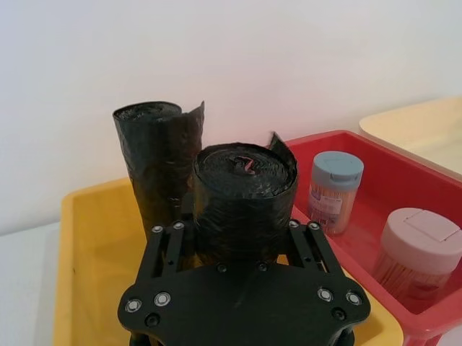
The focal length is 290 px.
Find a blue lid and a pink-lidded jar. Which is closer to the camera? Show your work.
Blue lid: at (337, 169), depth ≈ 28.4 cm
Pink-lidded jar: at (421, 251), depth ≈ 19.2 cm
Depths: 19.2 < 28.4
Answer: pink-lidded jar
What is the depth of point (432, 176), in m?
0.29
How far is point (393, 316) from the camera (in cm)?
16.4
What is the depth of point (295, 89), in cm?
41.6
